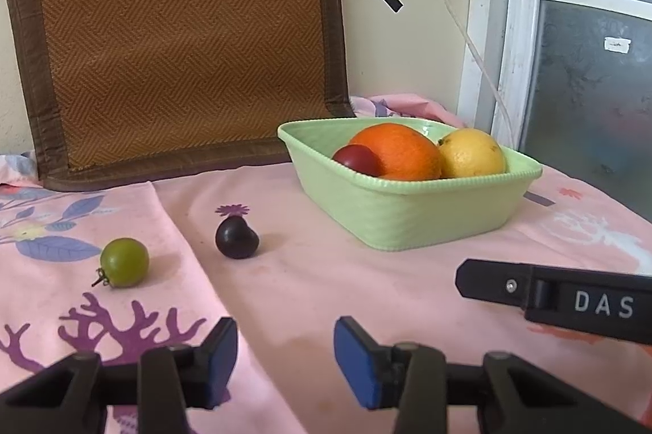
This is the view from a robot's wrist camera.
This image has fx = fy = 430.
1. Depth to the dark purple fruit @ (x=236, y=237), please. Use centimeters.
25.0 cm
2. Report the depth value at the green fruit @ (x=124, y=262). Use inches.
8.5 in
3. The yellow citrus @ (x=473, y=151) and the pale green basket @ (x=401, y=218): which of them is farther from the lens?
the yellow citrus
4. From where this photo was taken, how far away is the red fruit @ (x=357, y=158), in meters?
0.269 m
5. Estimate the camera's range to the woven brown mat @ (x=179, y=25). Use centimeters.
41.7 cm
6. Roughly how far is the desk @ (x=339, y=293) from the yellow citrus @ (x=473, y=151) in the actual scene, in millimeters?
164 mm
